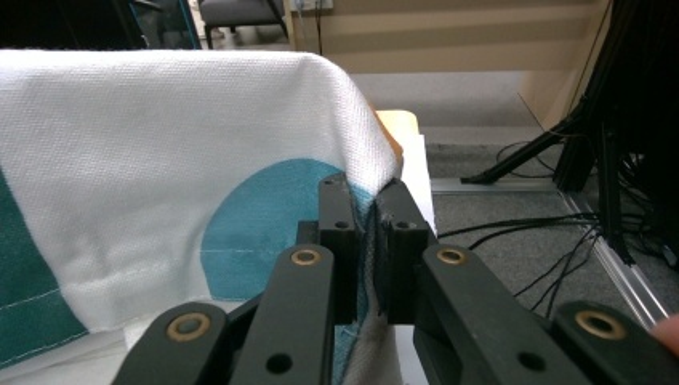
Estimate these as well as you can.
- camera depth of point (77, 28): 121.5 centimetres.
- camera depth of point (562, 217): 119.5 centimetres.
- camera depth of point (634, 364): 4.8 centimetres.
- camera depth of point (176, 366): 4.7 centimetres.
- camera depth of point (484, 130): 168.8 centimetres.
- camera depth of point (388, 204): 9.1 centimetres.
